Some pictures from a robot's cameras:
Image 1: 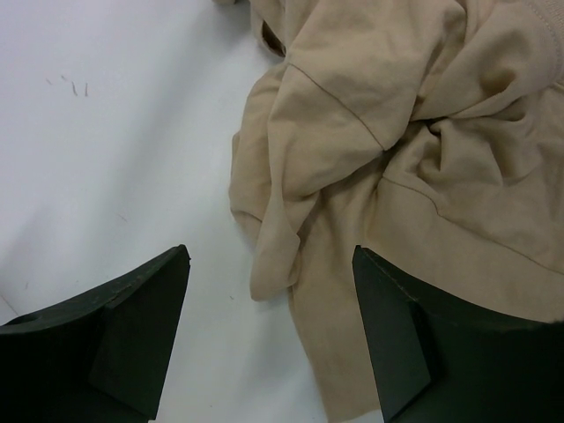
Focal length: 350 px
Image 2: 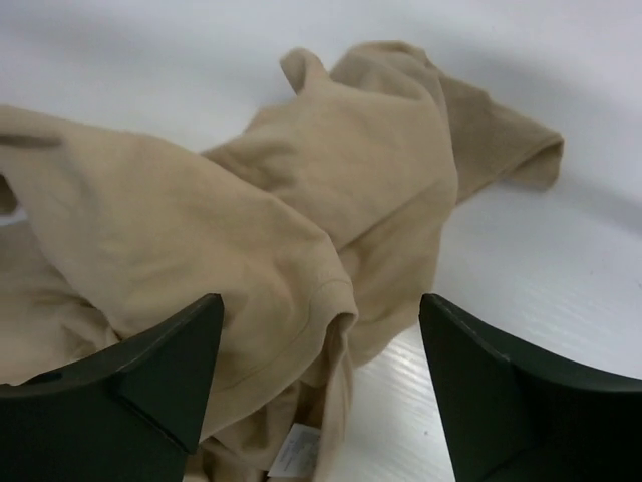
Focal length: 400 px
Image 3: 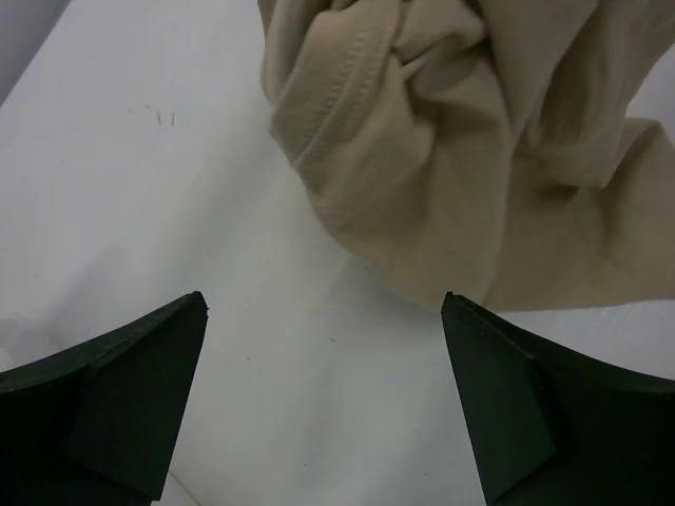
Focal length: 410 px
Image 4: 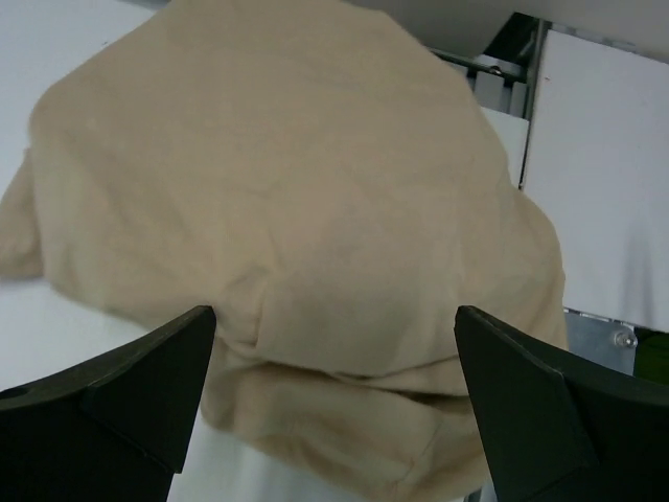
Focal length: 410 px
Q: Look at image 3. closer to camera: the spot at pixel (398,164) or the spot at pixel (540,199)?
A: spot at pixel (398,164)
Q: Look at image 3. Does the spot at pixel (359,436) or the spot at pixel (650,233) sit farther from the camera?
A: spot at pixel (359,436)
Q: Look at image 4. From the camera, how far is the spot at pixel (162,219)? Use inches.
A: 6.2
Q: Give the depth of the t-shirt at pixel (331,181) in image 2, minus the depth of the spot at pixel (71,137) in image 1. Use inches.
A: -6.5
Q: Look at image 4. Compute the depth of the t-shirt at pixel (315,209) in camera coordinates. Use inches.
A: 6.5
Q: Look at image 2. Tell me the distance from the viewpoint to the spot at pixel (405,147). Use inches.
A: 7.9
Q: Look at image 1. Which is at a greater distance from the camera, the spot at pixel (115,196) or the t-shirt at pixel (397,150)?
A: spot at pixel (115,196)
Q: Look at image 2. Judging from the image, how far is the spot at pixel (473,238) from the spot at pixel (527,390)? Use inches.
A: 8.0
